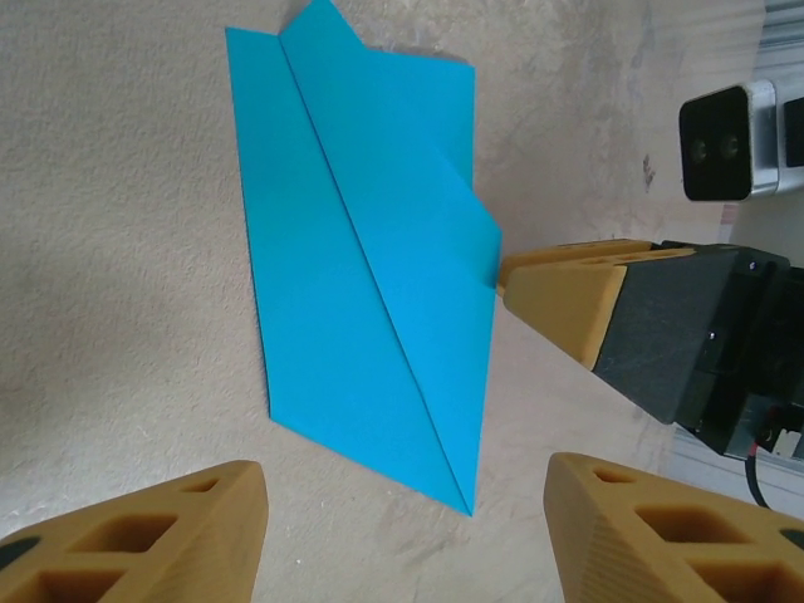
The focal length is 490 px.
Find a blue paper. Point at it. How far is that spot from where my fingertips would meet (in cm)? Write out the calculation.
Where the fingertips would meet: at (401, 477), depth ≈ 9.4 cm
Blue paper: at (374, 244), depth ≈ 15.6 cm
Ahead = object depth - fingertip depth = 15.6 - 9.4 = 6.2 cm
Right of the fingertips ≈ -0.8 cm
Down from the fingertips ≈ -5.1 cm
Total distance = √(ahead² + right² + down²) = √(6.2² + (-0.8)² + (-5.1)²) = 8.1 cm
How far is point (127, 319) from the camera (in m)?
0.107
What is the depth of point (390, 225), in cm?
16.0
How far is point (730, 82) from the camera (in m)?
0.503
